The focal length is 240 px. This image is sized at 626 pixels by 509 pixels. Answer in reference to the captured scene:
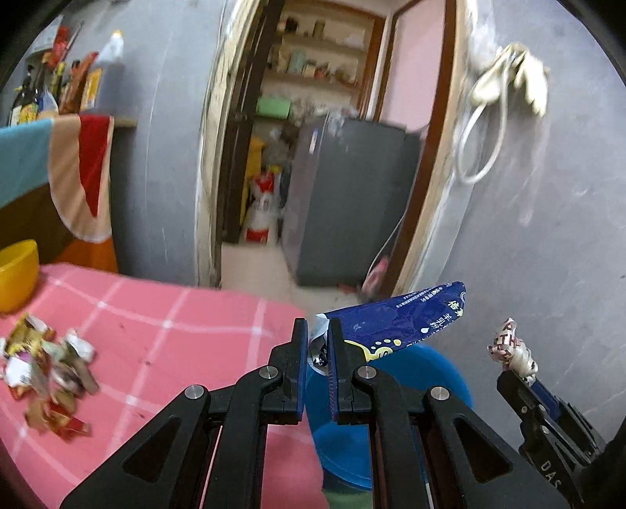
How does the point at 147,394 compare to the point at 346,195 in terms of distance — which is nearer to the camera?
the point at 147,394

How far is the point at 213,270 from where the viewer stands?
2.360 feet

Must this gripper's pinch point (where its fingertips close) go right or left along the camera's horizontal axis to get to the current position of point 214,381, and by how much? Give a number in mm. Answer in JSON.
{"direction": "left", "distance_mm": 86}

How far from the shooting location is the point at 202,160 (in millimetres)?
536

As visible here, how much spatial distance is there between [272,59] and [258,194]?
109.3 cm

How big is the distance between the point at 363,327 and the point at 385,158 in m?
1.030

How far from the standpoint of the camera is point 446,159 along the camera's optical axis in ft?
2.094

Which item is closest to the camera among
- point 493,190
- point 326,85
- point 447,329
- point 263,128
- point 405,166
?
point 493,190

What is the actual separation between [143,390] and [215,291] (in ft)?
0.552

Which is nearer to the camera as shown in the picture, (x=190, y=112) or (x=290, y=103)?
(x=190, y=112)

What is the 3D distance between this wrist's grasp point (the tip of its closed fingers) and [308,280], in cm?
108.9

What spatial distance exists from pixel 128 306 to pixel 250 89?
1365 millimetres

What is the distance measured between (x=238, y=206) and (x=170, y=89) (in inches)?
39.93

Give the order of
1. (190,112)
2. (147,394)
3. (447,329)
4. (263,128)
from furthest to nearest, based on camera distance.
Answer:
(263,128)
(447,329)
(190,112)
(147,394)

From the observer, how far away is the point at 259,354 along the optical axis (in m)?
0.210

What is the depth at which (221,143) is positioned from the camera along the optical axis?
0.558m

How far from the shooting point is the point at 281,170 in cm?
147.5

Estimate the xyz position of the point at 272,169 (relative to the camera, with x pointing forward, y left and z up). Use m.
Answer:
(1.486, 0.278, 0.622)

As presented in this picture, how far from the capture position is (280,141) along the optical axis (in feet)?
4.617

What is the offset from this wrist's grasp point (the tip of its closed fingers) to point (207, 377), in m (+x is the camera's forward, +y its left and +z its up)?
(0.049, 0.094, -0.065)

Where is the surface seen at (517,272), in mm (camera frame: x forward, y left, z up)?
(493, -566, -25)

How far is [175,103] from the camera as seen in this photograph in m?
0.437

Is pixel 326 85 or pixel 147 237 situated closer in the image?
pixel 147 237

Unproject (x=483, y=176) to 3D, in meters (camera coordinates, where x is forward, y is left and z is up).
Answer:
(0.570, -0.521, 0.267)

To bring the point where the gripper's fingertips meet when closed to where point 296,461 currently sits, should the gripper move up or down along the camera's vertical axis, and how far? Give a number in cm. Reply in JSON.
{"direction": "down", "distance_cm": 10.8}

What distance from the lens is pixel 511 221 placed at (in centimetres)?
51.5

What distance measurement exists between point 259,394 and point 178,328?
211 mm
